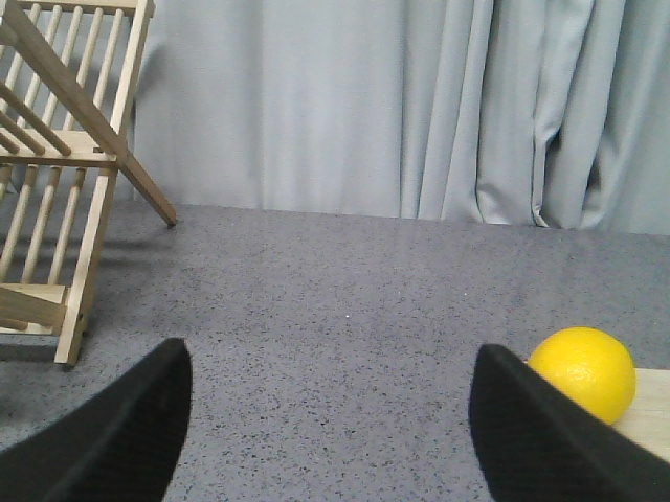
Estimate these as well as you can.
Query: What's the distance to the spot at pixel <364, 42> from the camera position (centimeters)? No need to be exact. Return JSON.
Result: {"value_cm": 64}
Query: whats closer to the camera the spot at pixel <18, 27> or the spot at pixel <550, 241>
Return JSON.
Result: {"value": "spot at pixel <18, 27>"}
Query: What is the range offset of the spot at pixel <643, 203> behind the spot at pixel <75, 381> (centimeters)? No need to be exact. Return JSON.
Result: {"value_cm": 34}
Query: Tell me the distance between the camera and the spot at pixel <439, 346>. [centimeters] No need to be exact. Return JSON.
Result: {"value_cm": 47}
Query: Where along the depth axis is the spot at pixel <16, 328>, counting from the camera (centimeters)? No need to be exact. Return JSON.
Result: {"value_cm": 39}
